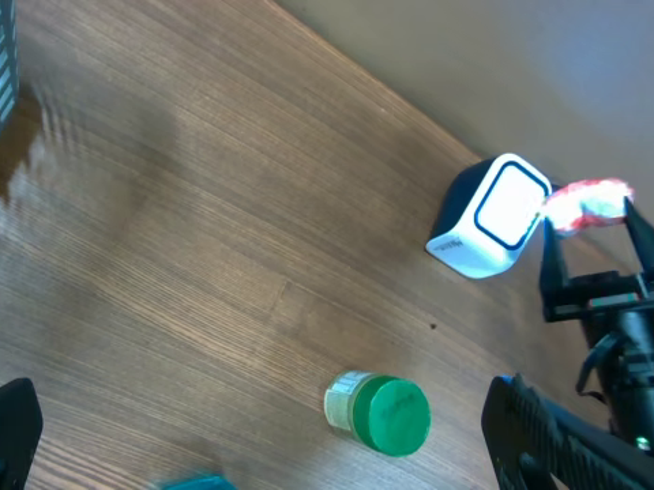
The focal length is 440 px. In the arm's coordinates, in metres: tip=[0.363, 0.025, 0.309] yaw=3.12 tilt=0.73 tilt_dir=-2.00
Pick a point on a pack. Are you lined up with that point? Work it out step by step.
Pack: at (586, 204)
Where the gripper would land if lowered straight down: (136, 351)
Gap right in the picture: about 0.352 m
Gap up in the picture: about 0.130 m
Picture right, in the arm's axes = (cos(yaw), sin(yaw)) = (cos(3.12), sin(3.12)) = (-1.000, 0.022)
Picture up, in the arm's axes = (-sin(yaw), cos(yaw)) = (-0.022, -1.000)
Move = gap right * picture right + gap up * picture up = 0.352 * (-1.000, 0.022) + 0.130 * (-0.022, -1.000) = (-0.355, -0.122) m
Goal = tip + move = (0.363, 0.025) + (-0.355, -0.122) = (0.008, -0.097) m
Length of the move = sqrt((-0.355)^2 + (-0.122)^2) = 0.375 m
Lined up (within 0.02 m)? 0.375 >= 0.02, so no
